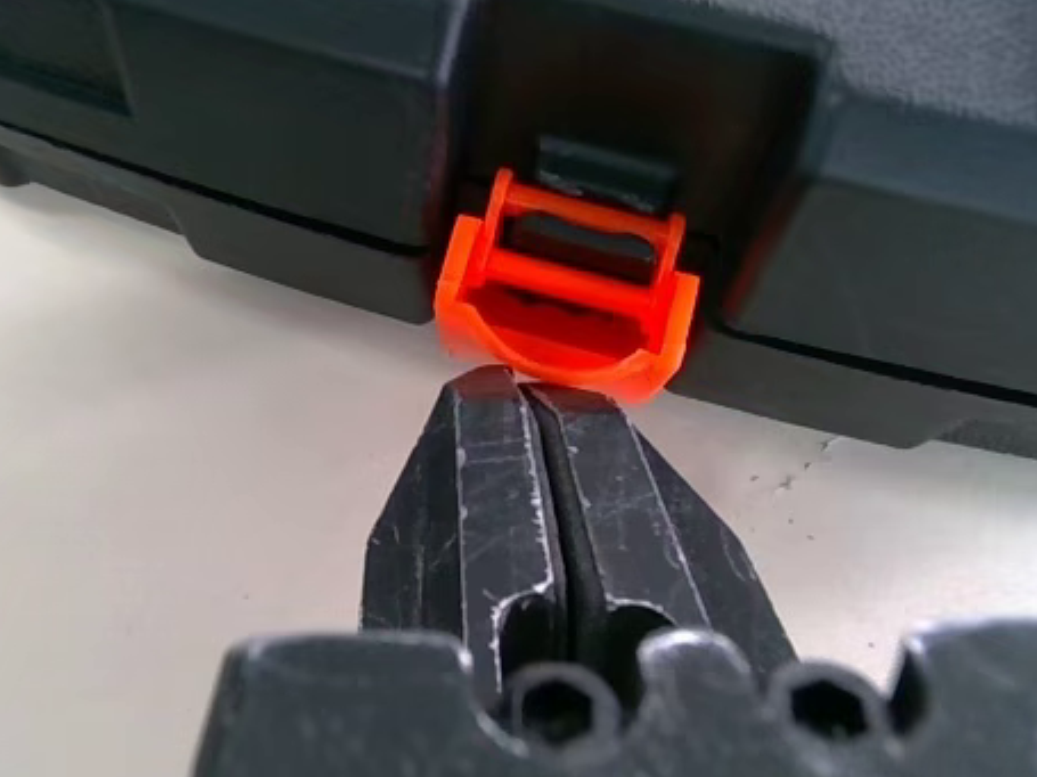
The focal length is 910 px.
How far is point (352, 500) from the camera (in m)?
0.127
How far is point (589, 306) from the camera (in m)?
0.100
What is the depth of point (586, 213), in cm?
10.1
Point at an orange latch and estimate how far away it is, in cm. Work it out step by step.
Position in the image: (564, 283)
Endpoints: (446, 253), (692, 321)
Apparent size = √((692 − 446)² + (321 − 253)²) = 255 px
Actual size ≈ 2.7 cm
Distance = focal length × actual size ÷ apparent size = 910 × 2.7 ÷ 255 = 9.6 cm
